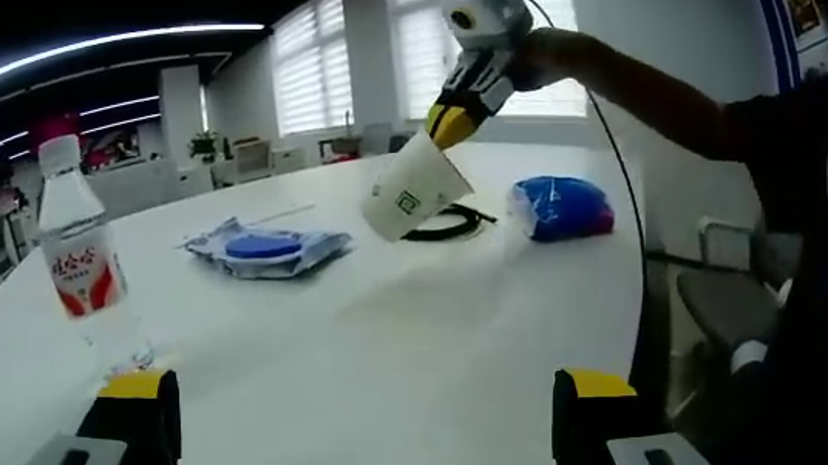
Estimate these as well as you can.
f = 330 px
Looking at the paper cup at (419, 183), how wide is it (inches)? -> Roughly 2.1 inches.
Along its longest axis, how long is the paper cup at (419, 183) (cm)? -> That's around 8.2 centimeters.
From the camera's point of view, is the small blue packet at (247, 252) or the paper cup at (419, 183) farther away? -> The small blue packet is farther.
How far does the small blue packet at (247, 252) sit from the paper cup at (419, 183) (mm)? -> ~224 millimeters
